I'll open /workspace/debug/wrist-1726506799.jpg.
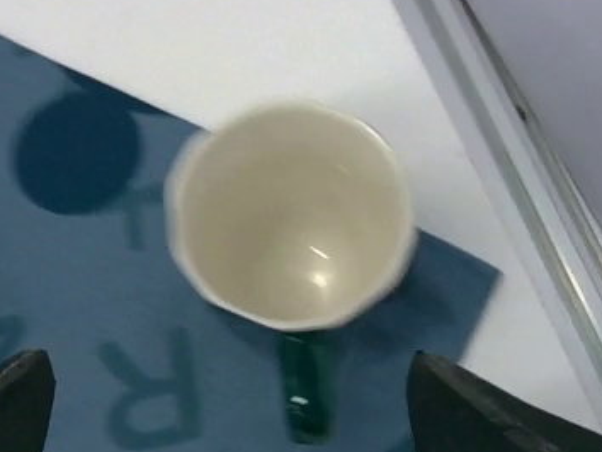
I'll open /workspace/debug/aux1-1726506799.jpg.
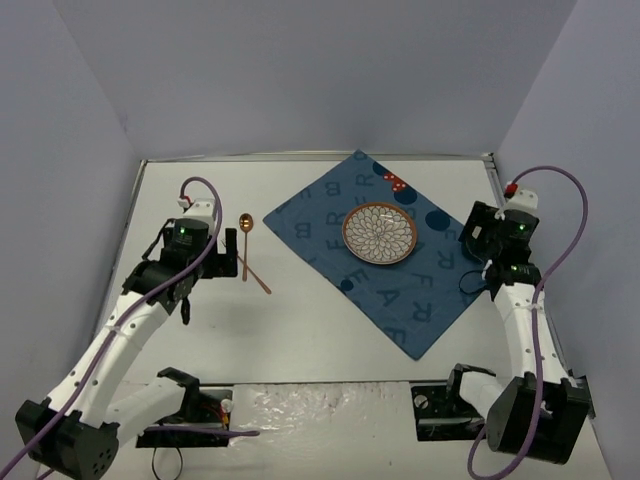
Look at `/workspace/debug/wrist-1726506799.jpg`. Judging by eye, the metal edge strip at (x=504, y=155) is 37.0 centimetres from the camera.
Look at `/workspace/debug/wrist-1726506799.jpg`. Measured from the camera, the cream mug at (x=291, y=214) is 26.7 centimetres away.
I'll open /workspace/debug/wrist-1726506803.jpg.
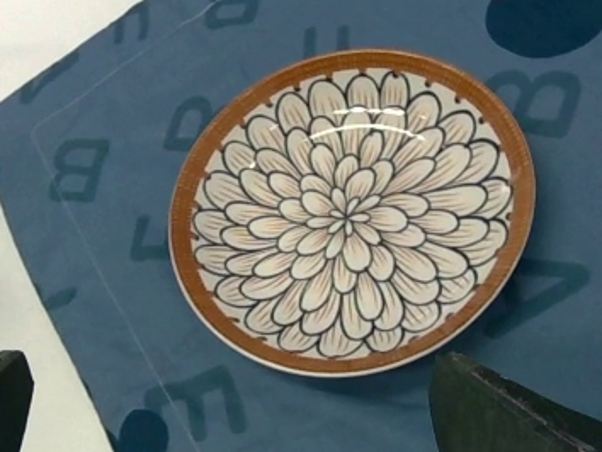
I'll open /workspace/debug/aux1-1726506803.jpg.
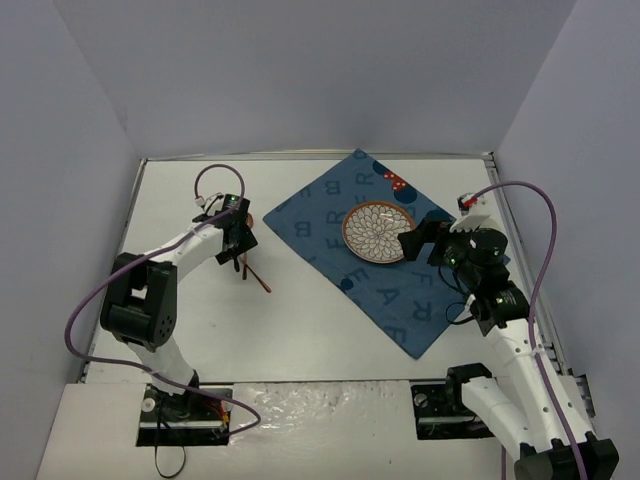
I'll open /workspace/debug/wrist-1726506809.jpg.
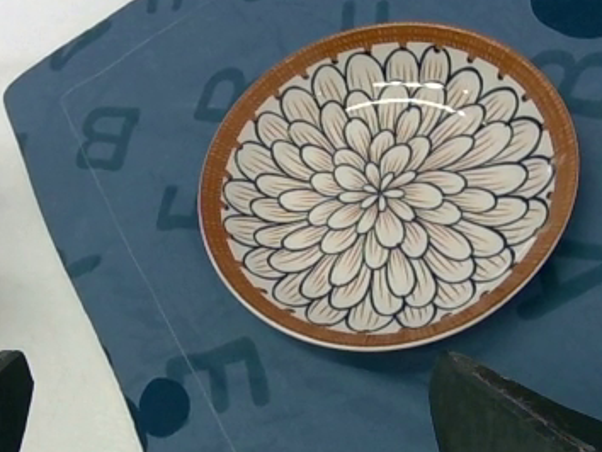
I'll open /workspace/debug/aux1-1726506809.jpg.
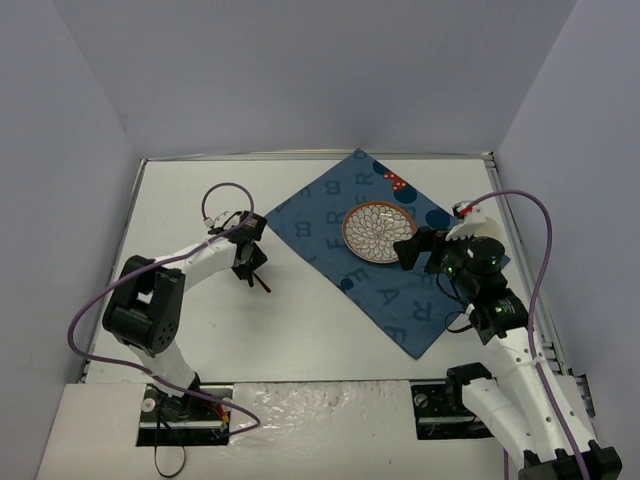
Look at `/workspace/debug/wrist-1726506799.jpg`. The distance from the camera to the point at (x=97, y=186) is 34.5 centimetres.
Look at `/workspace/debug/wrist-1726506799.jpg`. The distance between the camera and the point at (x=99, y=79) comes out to 36.8 centimetres.
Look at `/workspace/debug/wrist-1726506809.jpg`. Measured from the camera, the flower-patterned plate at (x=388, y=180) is 40.4 centimetres away.
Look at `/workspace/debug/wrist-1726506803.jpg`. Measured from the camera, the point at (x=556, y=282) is 36.5 centimetres away.
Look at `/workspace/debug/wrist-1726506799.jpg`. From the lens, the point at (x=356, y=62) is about 37.9 centimetres away.
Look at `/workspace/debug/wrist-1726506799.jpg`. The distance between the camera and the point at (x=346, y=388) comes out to 31.7 centimetres.
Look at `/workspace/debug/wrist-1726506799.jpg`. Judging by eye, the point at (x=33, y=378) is 13.2 centimetres from the camera.
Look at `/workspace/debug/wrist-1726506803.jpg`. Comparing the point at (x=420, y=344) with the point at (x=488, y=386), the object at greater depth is the point at (x=420, y=344).
